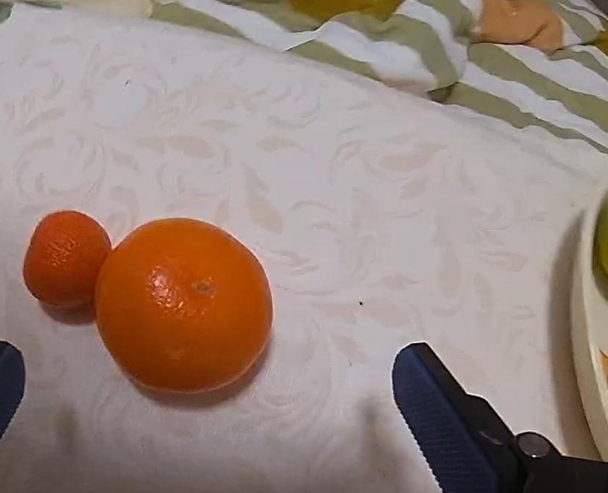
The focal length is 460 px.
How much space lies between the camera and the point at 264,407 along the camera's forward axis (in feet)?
0.510

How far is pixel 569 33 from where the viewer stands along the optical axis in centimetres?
68.5

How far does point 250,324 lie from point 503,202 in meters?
0.158

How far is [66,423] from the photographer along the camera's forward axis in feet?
0.449

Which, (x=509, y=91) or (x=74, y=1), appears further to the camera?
(x=509, y=91)

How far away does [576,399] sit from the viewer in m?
0.179

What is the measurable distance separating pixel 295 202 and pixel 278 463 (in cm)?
10.9

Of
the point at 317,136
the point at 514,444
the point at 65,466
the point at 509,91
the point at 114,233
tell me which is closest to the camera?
the point at 514,444

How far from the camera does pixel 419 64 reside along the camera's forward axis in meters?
0.471

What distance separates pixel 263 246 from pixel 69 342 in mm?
86

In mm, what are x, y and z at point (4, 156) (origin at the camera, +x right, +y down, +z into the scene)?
(-143, -44, 182)

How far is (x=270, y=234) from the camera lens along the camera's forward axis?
189 mm

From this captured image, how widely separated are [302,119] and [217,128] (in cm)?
4.3

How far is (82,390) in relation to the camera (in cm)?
14.4

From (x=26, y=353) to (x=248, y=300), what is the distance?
0.297 feet

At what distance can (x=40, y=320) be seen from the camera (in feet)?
0.498

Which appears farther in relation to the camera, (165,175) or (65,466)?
(165,175)

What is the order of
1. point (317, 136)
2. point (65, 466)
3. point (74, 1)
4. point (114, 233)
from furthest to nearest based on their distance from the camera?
point (74, 1)
point (317, 136)
point (114, 233)
point (65, 466)

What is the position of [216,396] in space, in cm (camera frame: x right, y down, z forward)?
(-3.0, 5.4, 15.4)

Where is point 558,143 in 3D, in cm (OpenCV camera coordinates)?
(32.4, -11.8, 49.1)

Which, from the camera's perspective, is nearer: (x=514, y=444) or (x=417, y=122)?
(x=514, y=444)

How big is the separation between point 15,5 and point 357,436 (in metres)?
0.336

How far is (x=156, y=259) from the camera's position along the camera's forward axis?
0.129m
